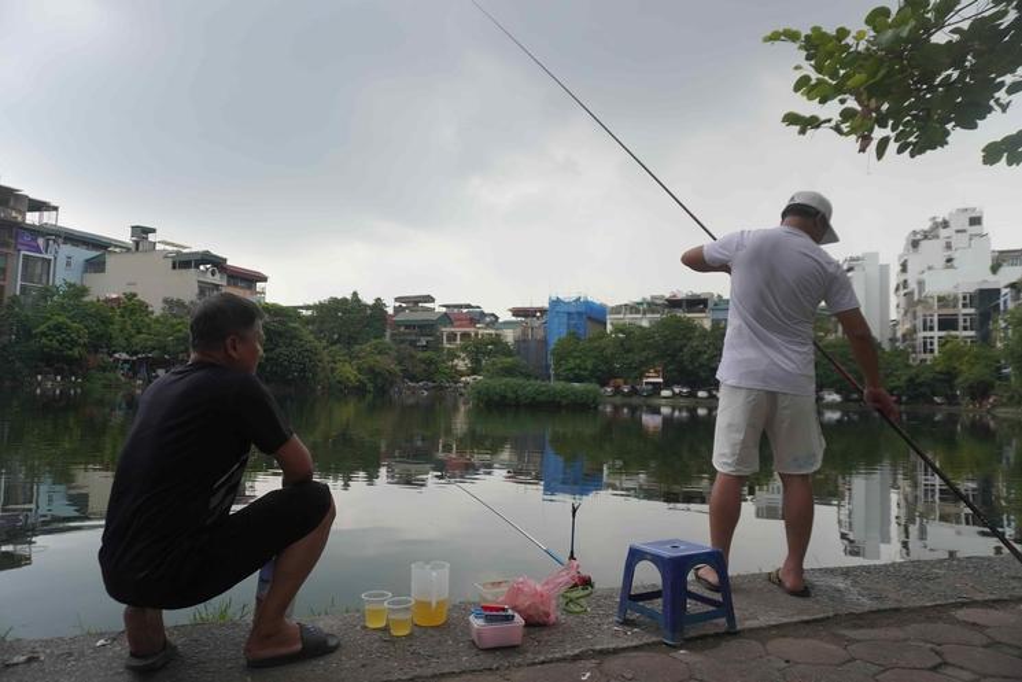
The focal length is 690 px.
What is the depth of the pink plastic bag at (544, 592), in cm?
227.5
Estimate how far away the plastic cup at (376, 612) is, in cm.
226.0
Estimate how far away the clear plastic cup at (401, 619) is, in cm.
220.5
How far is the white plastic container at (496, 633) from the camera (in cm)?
205.9
